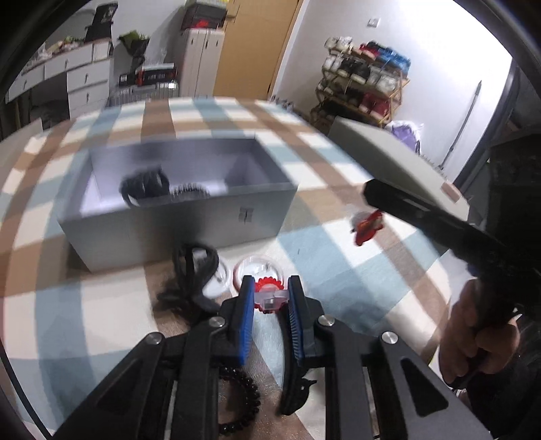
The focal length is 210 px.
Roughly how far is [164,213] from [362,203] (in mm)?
281

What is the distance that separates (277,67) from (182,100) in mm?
2099

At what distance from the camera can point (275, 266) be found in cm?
18.4

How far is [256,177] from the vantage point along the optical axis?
21.8 cm

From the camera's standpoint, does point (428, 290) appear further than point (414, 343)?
Yes

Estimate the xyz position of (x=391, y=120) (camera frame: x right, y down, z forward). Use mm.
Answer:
(879, -806, 1178)

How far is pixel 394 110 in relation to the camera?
3.762ft

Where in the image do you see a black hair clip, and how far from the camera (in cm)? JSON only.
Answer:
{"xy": [194, 271], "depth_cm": 12.1}

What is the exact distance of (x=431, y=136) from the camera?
1.013 metres

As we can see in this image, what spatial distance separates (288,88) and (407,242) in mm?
2366

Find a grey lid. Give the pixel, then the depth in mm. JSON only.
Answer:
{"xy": [389, 159], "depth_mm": 388}

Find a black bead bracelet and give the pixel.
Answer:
(242, 399)

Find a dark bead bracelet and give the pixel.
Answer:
[189, 190]

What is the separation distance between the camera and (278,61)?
1.786 meters

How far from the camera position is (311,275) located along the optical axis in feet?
0.621

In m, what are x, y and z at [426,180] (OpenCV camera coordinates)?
(0.366, -0.118, 0.379)

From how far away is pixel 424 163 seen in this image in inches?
20.19

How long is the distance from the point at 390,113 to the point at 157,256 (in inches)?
63.30

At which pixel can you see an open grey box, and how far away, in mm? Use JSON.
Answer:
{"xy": [176, 223], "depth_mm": 134}

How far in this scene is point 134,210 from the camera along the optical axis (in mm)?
109

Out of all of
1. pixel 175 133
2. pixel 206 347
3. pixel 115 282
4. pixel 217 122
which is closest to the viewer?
pixel 206 347

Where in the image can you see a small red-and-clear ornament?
(269, 288)

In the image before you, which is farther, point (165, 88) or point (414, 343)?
point (165, 88)
